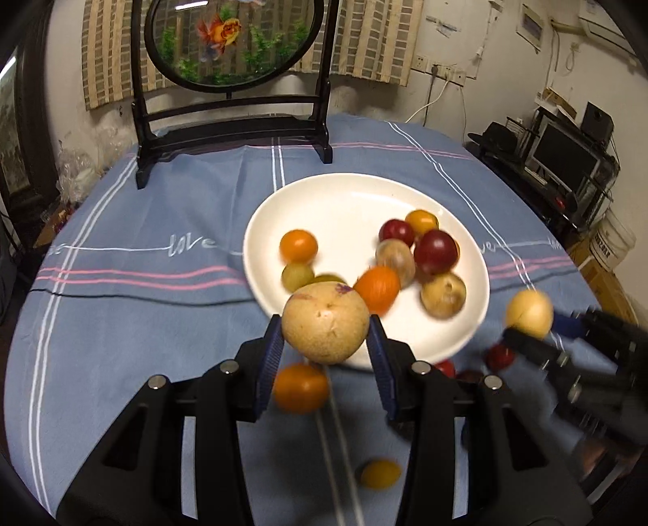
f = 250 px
- 3D dist the spot at pixel (224,188) to the spot at pixel (455,188): 15.0 inches
- the spot at pixel (531,252) vs the spot at pixel (424,335) nearer: the spot at pixel (424,335)
- the spot at pixel (424,335) ↔ the spot at pixel (313,239) distance: 5.3 inches
- depth to the spot at pixel (455,188): 15.4 inches
- the spot at pixel (350,161) distance from lens: 16.6 inches
- farther from camera (the spot at pixel (224,188) vs the spot at pixel (313,239)): the spot at pixel (224,188)
- the spot at pixel (161,120) depth estimate: 31.9 inches
- the spot at pixel (531,252) → the spot at pixel (161,120) length: 51.8 inches
